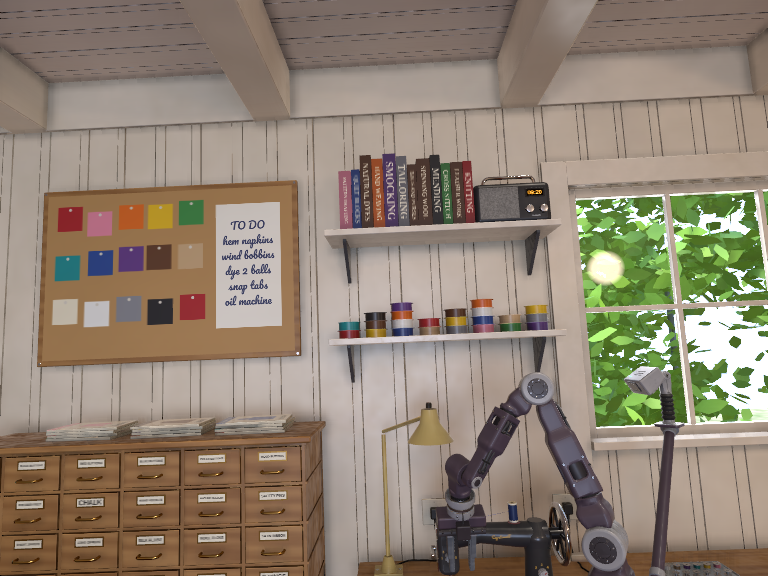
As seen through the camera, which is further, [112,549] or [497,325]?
[497,325]

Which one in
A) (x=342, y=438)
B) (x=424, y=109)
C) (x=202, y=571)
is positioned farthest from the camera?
(x=424, y=109)

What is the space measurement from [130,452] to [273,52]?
132.1cm

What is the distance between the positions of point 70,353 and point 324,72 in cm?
137.3

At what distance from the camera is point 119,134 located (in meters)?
1.899

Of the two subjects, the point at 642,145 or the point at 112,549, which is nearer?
the point at 112,549

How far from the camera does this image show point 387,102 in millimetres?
1871

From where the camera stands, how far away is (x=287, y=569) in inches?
55.25

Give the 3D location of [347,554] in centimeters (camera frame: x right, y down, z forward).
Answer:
(-12.3, 89.8, 169.5)

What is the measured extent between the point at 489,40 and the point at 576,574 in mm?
1766

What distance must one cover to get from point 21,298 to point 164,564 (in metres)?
1.102

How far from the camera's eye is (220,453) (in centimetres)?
144.5

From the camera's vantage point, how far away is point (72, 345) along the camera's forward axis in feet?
5.862

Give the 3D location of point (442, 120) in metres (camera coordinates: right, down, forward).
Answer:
(0.218, -0.624, 1.873)

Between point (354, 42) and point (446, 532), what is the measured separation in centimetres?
155.1

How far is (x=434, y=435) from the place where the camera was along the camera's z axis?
1365 millimetres

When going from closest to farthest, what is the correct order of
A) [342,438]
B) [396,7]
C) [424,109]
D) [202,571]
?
1. [202,571]
2. [396,7]
3. [342,438]
4. [424,109]

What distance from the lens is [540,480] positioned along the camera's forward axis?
170.9cm

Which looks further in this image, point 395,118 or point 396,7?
point 395,118

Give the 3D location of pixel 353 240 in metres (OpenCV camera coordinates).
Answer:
(-0.103, -0.161, 1.701)

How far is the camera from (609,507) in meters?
1.050

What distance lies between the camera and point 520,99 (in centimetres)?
180.7

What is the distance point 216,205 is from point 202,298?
1.125 feet
